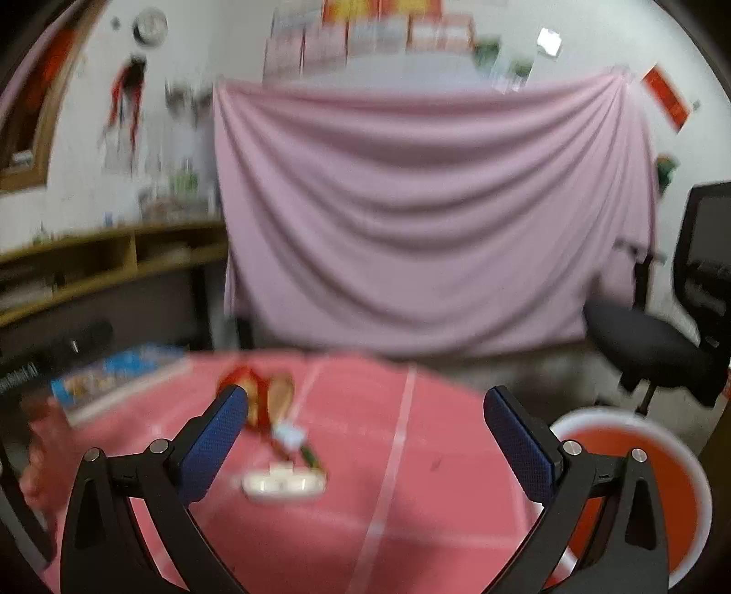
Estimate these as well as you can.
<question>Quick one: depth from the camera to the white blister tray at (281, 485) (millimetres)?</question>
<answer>About 154 millimetres.</answer>
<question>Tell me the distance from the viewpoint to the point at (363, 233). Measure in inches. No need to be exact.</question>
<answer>About 37 inches.</answer>
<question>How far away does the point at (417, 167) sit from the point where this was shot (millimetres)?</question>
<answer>About 854 millimetres.</answer>
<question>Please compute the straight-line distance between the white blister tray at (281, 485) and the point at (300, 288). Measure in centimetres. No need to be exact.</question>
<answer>About 91 centimetres.</answer>
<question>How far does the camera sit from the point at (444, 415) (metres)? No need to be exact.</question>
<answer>About 0.25 metres.</answer>
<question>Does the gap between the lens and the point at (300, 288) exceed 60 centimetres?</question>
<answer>Yes.</answer>
